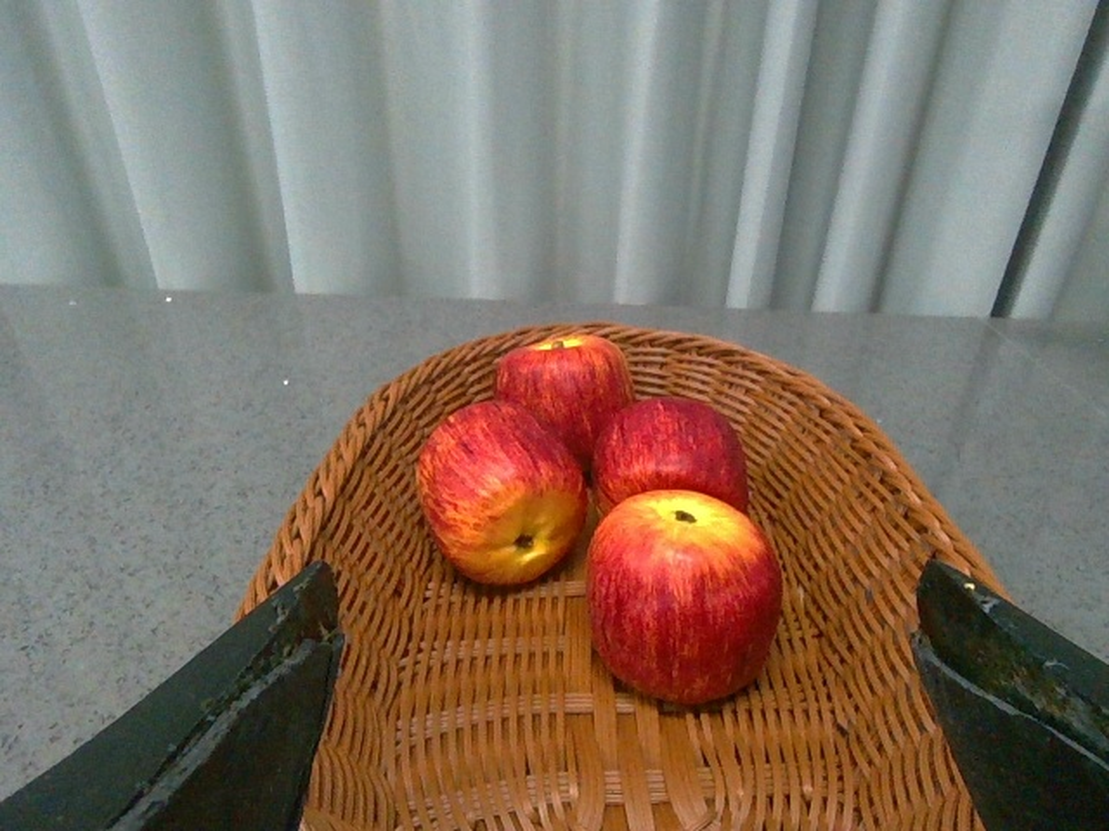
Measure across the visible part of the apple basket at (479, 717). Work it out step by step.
Physical size ≈ 23.6 cm
Opposite edges: (255, 577), (995, 577)
Size in pixels = 995 − 255 = 740 px
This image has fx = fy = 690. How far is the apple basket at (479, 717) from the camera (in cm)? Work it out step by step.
Depth = focal length × physical size ÷ size in pixels = 690 × 23.6 ÷ 740 = 22.0 cm
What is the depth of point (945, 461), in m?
0.41
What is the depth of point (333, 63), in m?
0.56
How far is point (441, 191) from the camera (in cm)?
61.5
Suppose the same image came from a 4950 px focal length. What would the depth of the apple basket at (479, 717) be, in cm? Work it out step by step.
Depth = focal length × physical size ÷ size in pixels = 4950 × 23.6 ÷ 740 = 157.9 cm
